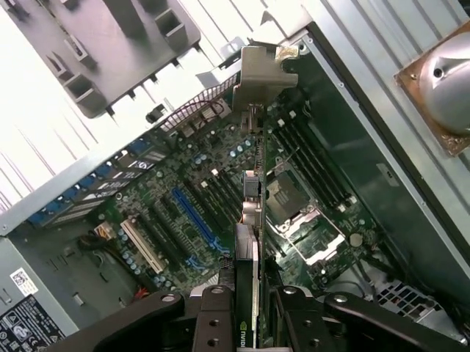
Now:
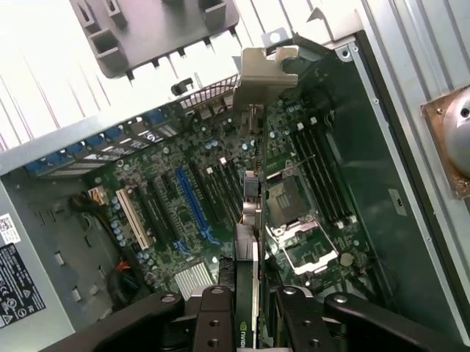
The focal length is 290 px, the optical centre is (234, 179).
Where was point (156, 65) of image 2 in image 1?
[133, 96]
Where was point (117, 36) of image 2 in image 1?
[89, 77]
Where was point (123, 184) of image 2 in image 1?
[125, 215]
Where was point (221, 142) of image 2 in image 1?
[209, 155]
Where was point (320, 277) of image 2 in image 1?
[334, 262]
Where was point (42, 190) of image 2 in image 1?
[49, 238]
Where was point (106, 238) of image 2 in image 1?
[120, 270]
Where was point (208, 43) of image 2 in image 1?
[177, 64]
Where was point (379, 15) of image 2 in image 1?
[334, 1]
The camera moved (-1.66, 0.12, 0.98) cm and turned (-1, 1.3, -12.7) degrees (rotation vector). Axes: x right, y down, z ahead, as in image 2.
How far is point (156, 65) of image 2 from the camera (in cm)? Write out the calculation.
In image 1: (133, 96)
Lens distortion: small
Without the rotation = (133, 96) rotated by (1, -1.3, 12.7) degrees = (147, 69)
Shift in x = 147 − 156 = -9 px, too small to triangulate
Depth ≈ 41.0 cm
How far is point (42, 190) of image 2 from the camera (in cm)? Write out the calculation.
In image 1: (49, 238)
Lens distortion: small
Without the rotation = (49, 238) rotated by (1, -1.3, 12.7) degrees = (32, 190)
Shift in x = 32 − 42 = -10 px
Pixels from centre = 32 − 234 = -202 px
Depth = (focal length × move right − pixels from centre × move ahead) / shift = (290 × (-1.66) − (-202) × 0.98) / (-10) = (-481.4 − (-197.96)) / (-10) = -283.44 / (-10) = 28.3 cm
